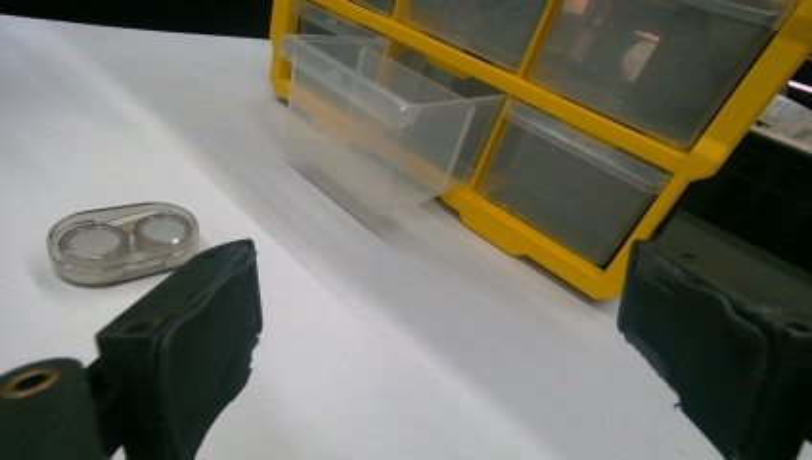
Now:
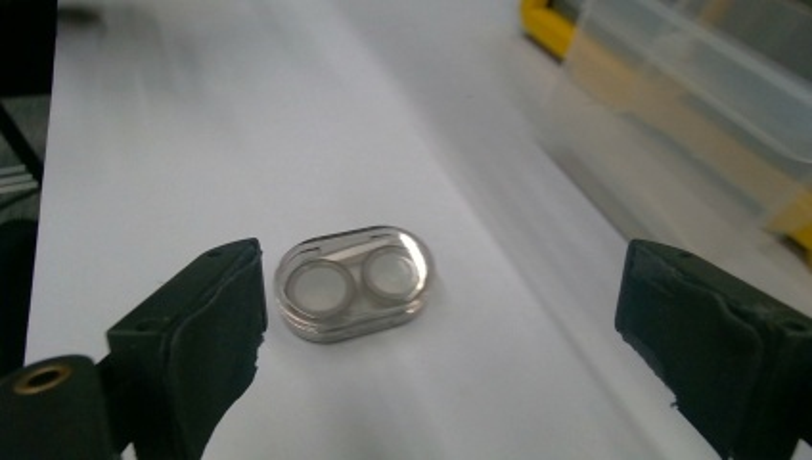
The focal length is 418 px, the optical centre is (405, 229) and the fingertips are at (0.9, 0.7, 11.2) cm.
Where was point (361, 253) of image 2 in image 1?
[133, 220]
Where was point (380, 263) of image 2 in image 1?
[150, 226]
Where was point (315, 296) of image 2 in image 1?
[88, 247]
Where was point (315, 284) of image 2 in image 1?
[89, 240]
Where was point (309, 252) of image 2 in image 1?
[84, 219]
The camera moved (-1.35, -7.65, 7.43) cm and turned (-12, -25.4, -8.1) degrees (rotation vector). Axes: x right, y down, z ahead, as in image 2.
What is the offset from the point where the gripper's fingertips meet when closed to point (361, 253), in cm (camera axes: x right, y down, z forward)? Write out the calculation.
In image 1: (133, 220)
Lens distortion: small
With the camera's turn undone = (133, 220) rotated by (12, 25.4, 8.1) degrees = (353, 116)
Shift in y = 116 − 253 = -137 px
Pixels from centre = 116 − 229 = -113 px
Depth = (focal length × move down − pixels from centre × move ahead) / shift = (418 × (-7.65) − (-113) × 7.43) / (-137) = (-3197.7 − (-839.59)) / (-137) = -2358.11 / (-137) = 17.2 cm
Right of the camera = (x − centre x) × depth / focal length = (361 − 405) × 17.2 / 418 = -1.8 cm
Down from the camera = (y − centre y) × depth / focal length = (253 − 229) × 17.2 / 418 = 1.0 cm
From the fingertips = (right, down, depth) − fingertips = (-1.8, 1.0, 17.2) − (0.9, 0.7, 11.2) = (-2.7, 0.3, 6.0) cm
Between the fingers? no
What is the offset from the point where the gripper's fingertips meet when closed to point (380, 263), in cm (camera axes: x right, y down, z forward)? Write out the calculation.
In image 1: (150, 226)
Lens distortion: small
With the camera's turn undone = (150, 226) rotated by (12, 25.4, 8.1) degrees = (366, 123)
Shift in y = 123 − 263 = -140 px
Pixels from centre = 123 − 229 = -106 px
Depth = (focal length × move down − pixels from centre × move ahead) / shift = (418 × (-7.65) − (-106) × 7.43) / (-140) = (-3197.7 − (-787.58)) / (-140) = -2410.12 / (-140) = 17.2 cm
Right of the camera = (x − centre x) × depth / focal length = (380 − 405) × 17.2 / 418 = -1.0 cm
Down from the camera = (y − centre y) × depth / focal length = (263 − 229) × 17.2 / 418 = 1.4 cm
From the fingertips = (right, down, depth) − fingertips = (-1.0, 1.4, 17.2) − (0.9, 0.7, 11.2) = (-1.9, 0.7, 6.0) cm
Between the fingers? no
